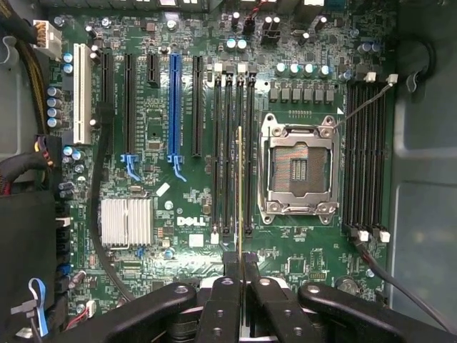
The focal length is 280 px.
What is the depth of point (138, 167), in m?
0.26
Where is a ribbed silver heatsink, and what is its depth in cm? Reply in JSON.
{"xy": [127, 221], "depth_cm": 25.7}
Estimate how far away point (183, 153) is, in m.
0.26
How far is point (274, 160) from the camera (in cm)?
26.3
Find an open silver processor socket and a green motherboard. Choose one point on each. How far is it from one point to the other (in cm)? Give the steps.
Open silver processor socket: pixel (299, 168), depth ≈ 26.5 cm
Green motherboard: pixel (165, 115), depth ≈ 26.0 cm
Gap in the image plane ≈ 13.5 cm
Depth gap = 26.5 - 26.0 = 0.5 cm
Straight-line distance = √(gap in the image plane² + depth gap²) = √(13.5² + 0.5²) = 13.5 cm
